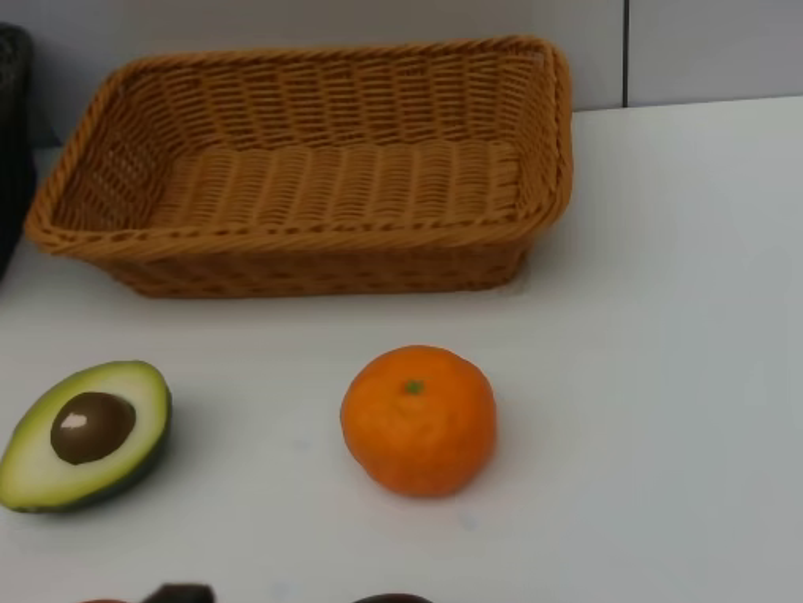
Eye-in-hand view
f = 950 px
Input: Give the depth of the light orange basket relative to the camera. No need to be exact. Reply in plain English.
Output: The light orange basket sits about 66 centimetres away.
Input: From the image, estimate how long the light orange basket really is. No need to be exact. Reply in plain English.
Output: It's about 31 centimetres long.
